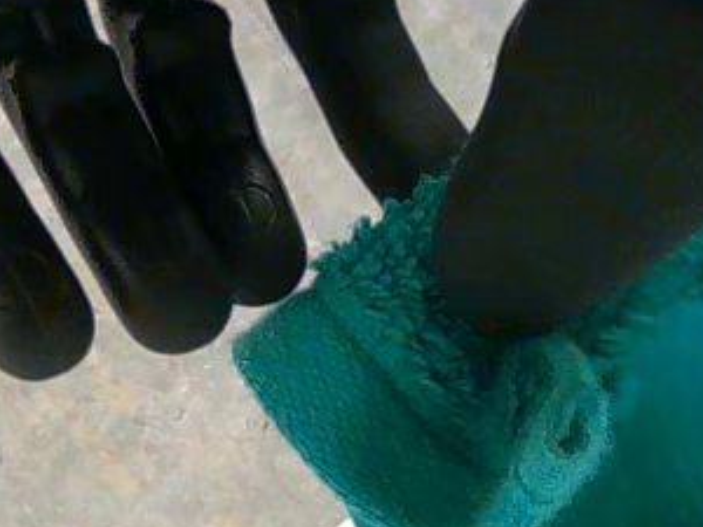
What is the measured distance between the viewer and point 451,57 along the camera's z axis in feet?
2.433

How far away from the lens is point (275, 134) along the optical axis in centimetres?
70.1

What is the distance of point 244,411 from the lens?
69.1cm

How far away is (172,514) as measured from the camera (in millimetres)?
676

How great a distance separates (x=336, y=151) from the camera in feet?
2.343

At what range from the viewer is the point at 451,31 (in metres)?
0.741

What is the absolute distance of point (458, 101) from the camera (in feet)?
2.439

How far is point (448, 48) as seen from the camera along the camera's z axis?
0.741 m
